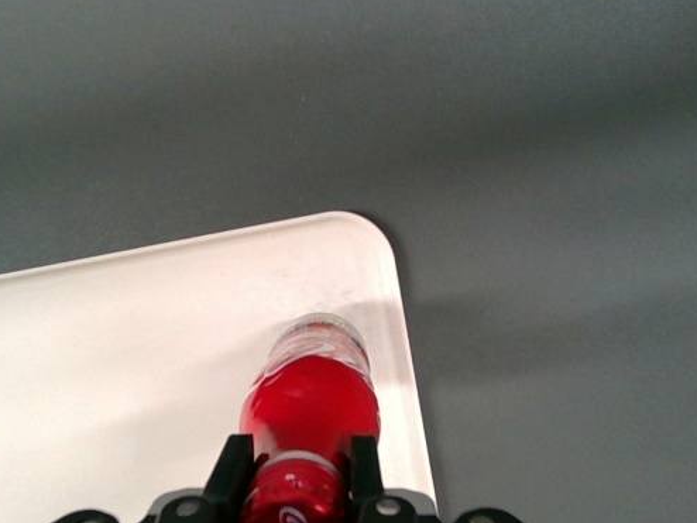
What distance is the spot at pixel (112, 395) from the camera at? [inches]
Approximately 13.5 inches.
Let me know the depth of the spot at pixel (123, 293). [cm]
Approximately 33.6 centimetres.
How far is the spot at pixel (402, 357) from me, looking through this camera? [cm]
Approximately 33.2 centimetres.
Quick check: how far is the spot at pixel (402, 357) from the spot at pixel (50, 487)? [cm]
Approximately 25.0 centimetres.
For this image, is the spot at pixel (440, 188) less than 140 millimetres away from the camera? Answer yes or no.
No.
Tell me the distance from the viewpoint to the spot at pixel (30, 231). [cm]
Approximately 33.4 centimetres.
